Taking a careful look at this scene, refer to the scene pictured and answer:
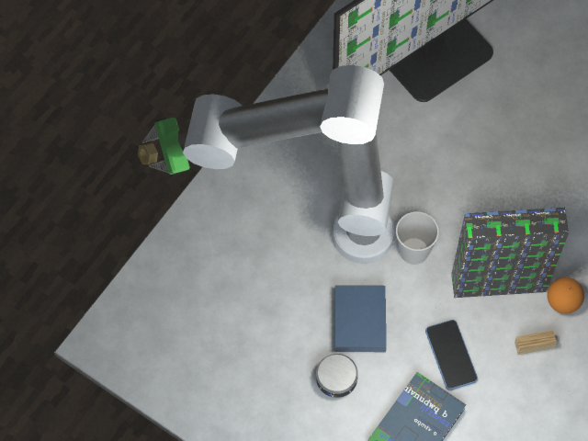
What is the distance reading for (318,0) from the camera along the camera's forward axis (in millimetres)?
4452

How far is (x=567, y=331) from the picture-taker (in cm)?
306.2

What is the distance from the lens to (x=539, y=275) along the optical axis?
300.8 cm

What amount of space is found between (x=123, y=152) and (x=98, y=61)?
31.4 cm

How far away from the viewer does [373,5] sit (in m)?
2.932

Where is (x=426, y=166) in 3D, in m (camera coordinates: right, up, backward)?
(0.288, 0.117, -3.223)

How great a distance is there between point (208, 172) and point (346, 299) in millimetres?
430

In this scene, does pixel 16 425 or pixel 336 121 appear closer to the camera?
pixel 336 121

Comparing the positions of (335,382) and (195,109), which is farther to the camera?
(335,382)

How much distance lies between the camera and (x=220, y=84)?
14.225 feet

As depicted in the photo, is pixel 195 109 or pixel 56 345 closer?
pixel 195 109

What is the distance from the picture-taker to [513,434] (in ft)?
9.754

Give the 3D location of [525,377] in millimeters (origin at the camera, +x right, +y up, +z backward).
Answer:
(470, -319, -3022)

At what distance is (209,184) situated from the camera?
126.41 inches

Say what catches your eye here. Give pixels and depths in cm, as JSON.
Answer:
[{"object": "block", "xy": [535, 342], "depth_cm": 301.7}, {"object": "can", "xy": [336, 375], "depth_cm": 299.1}]

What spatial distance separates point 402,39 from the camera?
3.150 meters

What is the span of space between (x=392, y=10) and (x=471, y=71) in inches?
14.80

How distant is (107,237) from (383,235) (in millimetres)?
1240
